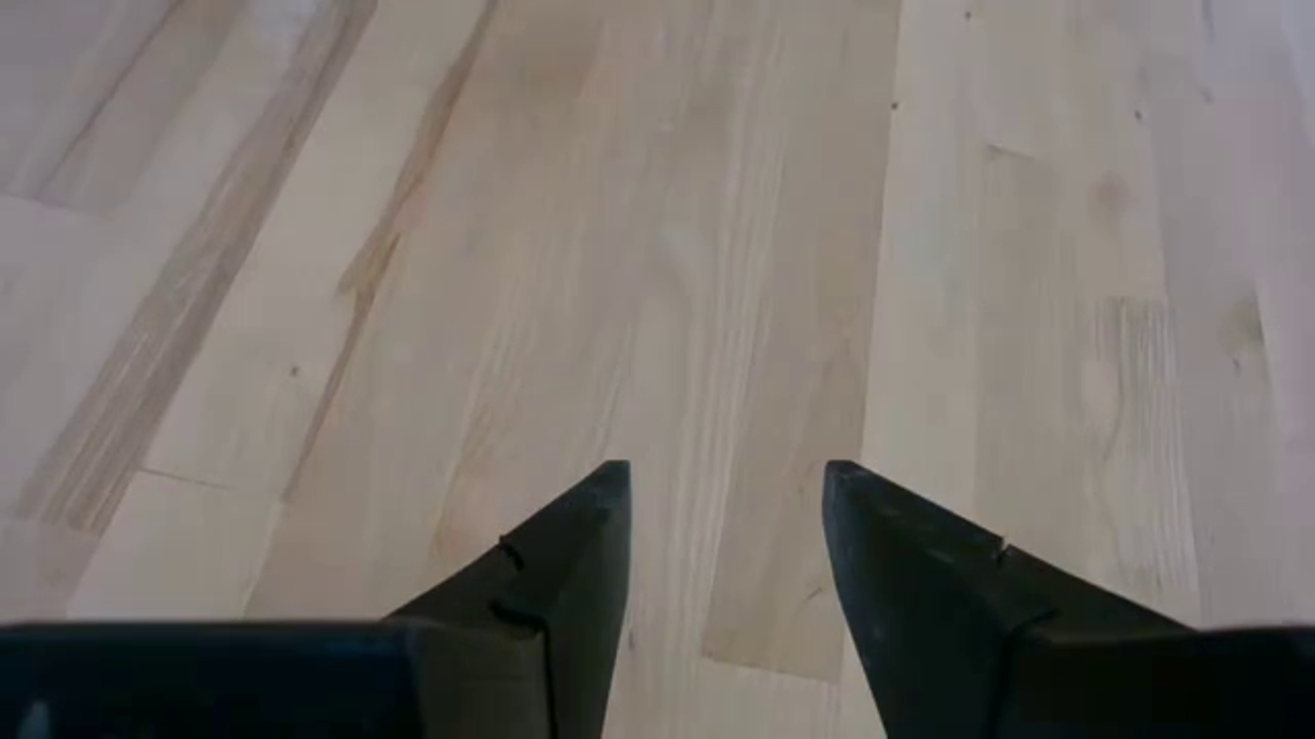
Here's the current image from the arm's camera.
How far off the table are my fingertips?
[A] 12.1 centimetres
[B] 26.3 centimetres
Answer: A
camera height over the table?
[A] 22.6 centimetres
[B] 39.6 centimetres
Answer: A
